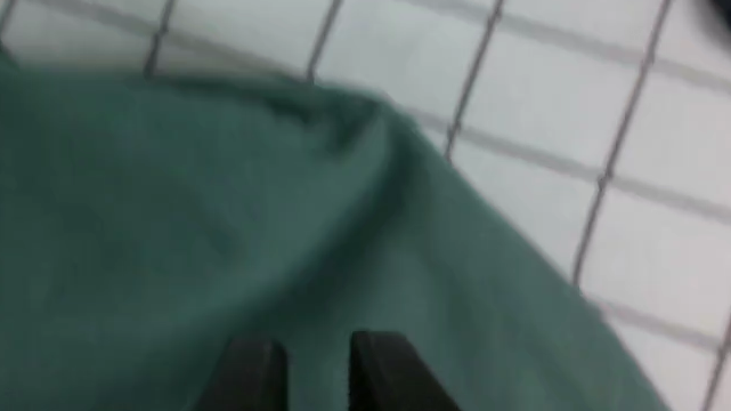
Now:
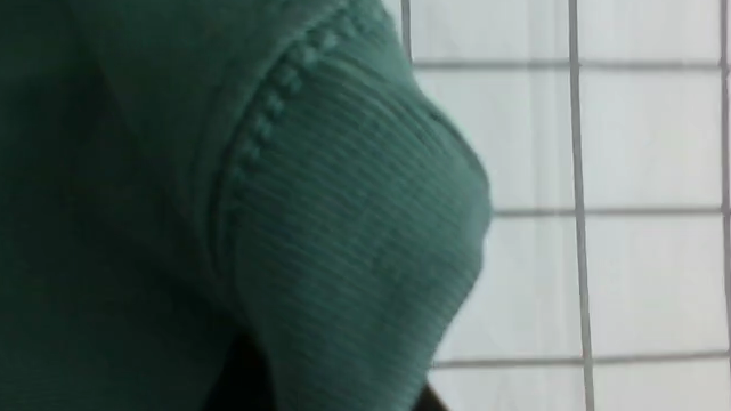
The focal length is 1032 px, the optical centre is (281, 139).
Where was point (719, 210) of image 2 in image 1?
out of view
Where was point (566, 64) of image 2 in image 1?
out of view
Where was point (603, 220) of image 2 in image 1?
out of view
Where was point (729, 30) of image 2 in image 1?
out of view
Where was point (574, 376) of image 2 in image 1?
out of view
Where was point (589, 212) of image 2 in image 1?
out of view
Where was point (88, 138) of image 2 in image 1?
out of view
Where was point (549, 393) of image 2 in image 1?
out of view
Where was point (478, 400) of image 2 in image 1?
out of view
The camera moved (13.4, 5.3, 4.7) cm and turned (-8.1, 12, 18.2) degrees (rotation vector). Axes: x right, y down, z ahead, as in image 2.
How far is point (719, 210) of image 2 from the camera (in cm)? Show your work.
Same point in image 1: out of view, so can't triangulate
Depth by eye ≈ 30.7 cm
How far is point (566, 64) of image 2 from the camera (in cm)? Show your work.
Same point in image 1: out of view, so can't triangulate
Depth by eye ≈ 30.1 cm
